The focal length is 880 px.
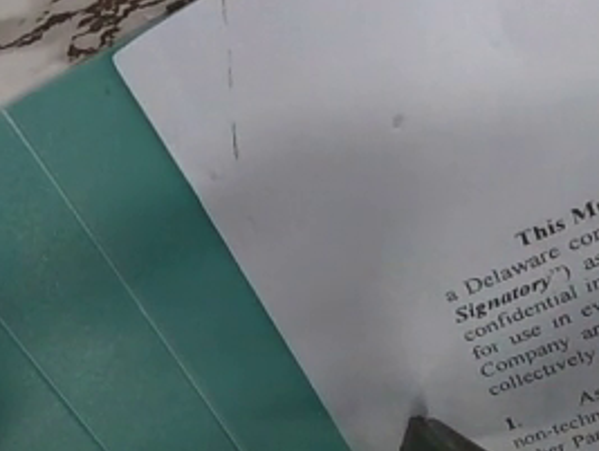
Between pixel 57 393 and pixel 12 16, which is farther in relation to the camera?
pixel 57 393

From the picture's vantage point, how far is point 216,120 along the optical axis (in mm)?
122

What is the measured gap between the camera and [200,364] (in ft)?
0.459

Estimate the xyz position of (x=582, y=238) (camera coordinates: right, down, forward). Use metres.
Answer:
(0.041, 0.002, 0.134)

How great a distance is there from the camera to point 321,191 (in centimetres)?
12.8

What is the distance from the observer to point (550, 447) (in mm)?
153

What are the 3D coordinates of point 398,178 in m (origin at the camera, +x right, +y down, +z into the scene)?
(0.014, -0.006, 0.128)

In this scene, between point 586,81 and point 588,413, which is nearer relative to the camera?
point 586,81

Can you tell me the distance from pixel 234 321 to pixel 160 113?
0.115 ft

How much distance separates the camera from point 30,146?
12.1 cm

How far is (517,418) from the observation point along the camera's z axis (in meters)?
0.150

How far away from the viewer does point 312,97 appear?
12.2 cm

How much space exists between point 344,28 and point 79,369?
0.218 feet

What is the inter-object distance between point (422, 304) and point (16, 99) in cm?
6.7

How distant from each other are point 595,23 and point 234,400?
7.6 cm

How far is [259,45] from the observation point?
0.118 meters

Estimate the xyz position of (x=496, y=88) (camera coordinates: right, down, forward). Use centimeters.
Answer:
(2.6, -1.8, 12.3)

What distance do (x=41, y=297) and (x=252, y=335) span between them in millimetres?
33

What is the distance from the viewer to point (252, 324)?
13.7 cm

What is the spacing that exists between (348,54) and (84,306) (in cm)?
5.4
